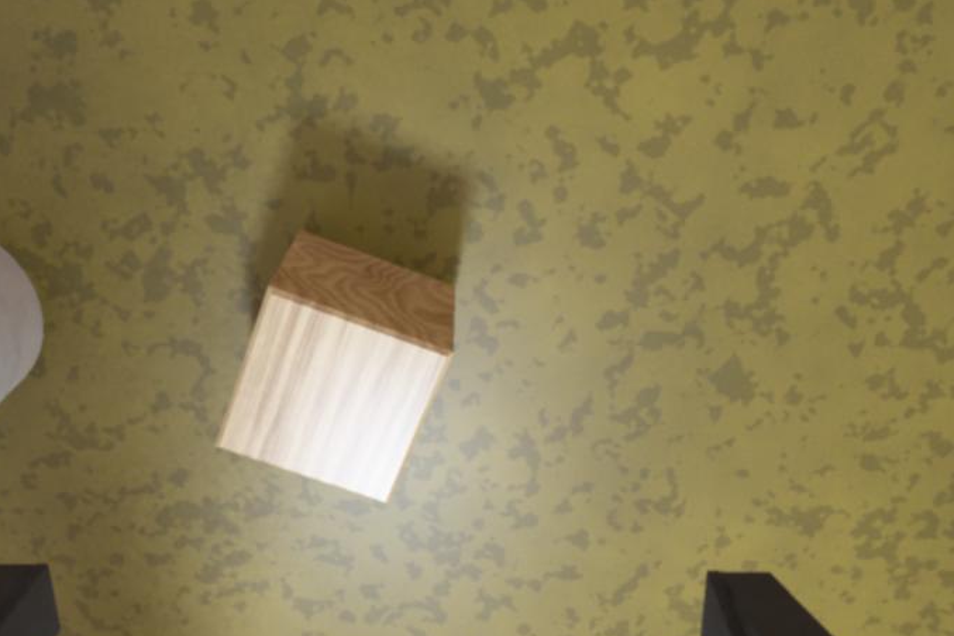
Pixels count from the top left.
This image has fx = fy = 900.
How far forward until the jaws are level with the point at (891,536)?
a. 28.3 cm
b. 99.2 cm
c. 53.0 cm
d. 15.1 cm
d.
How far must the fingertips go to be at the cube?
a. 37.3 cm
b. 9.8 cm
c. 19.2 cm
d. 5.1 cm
b.
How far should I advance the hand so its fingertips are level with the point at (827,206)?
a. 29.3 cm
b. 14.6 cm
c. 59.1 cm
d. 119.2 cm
b.
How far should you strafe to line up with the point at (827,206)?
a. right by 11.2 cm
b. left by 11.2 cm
a.
